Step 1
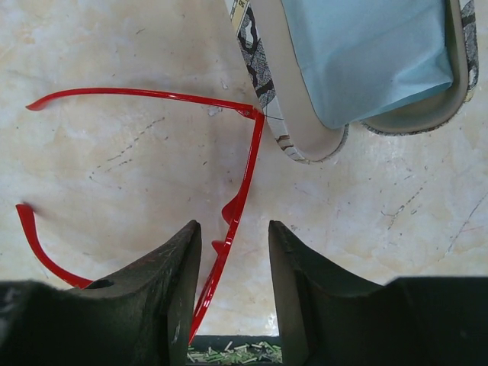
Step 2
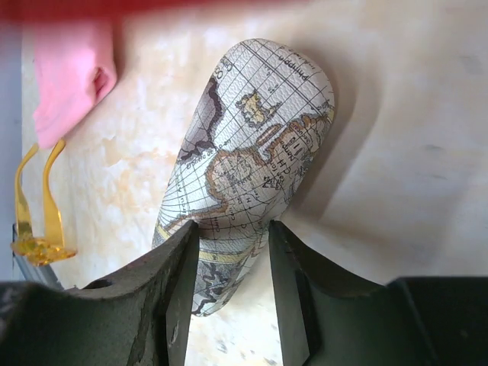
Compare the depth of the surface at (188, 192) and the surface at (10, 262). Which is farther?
the surface at (10, 262)
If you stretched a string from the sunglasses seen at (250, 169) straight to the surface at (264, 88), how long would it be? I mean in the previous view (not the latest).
around 7.0 centimetres
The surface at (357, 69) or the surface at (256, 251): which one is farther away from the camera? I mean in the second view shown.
the surface at (256, 251)
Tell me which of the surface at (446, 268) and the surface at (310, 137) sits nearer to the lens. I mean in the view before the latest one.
the surface at (310, 137)
